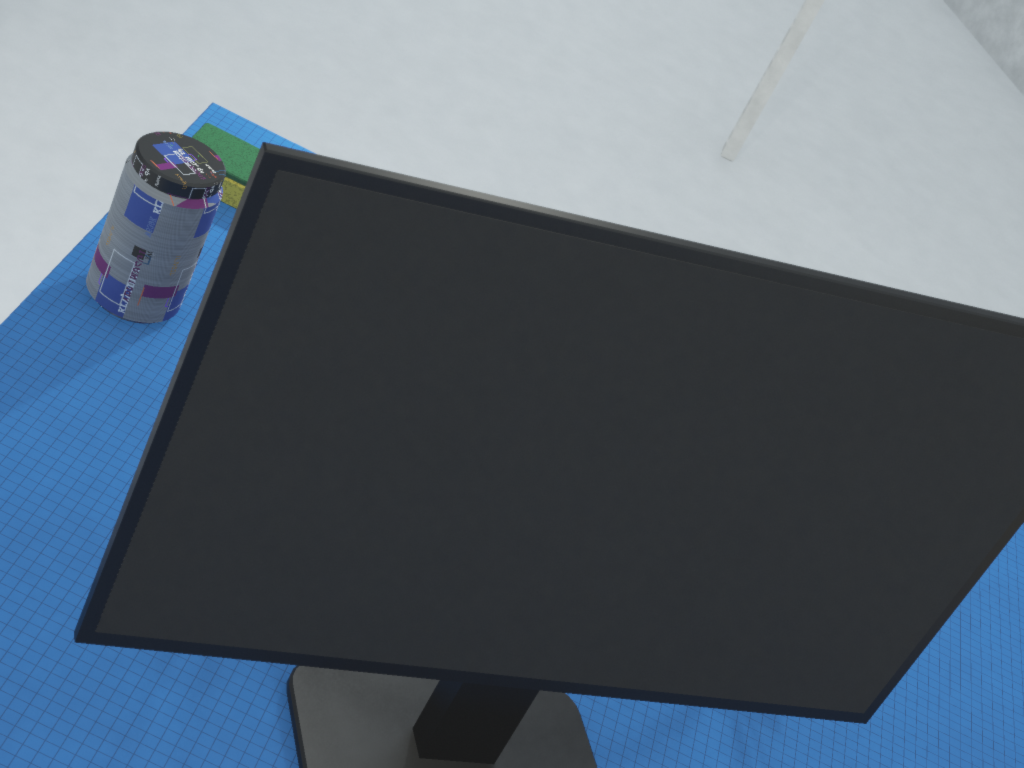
camera to the spot at pixel <643, 346> distance pls
(in m) Use a full sentence. Answer: The z-distance from the camera to the spot at pixel <643, 346> is 0.96 meters.
Find out if the spot at pixel <314, 22> is farther than 5 meters from the camera
(Y/N) Answer: N.
Verify: the jar at <156, 227> has smaller depth from the camera than the spot at pixel <346, 765>. (Y/N) Answer: N.
Do you think the spot at pixel <981, 467> or the spot at pixel <413, 79> is closer to the camera? Use a full sentence. Answer: Between the spot at pixel <981, 467> and the spot at pixel <413, 79>, the lens is nearest to the spot at pixel <981, 467>.
What depth would a depth sensor at the camera report for the spot at pixel <105, 255>? (in m) Use a full sentence. Answer: Measured from the camera, the spot at pixel <105, 255> is 1.39 meters away.
Distance of the spot at pixel <341, 620> from the lens? (in m) Use a full sentence. Answer: The spot at pixel <341, 620> is at a depth of 1.05 meters.
Please estimate how far the jar at <156, 227> lies from the spot at pixel <643, 346>. (in m) Use a full sentence. Answer: The real-world distance between the jar at <156, 227> and the spot at pixel <643, 346> is approximately 0.54 meters.
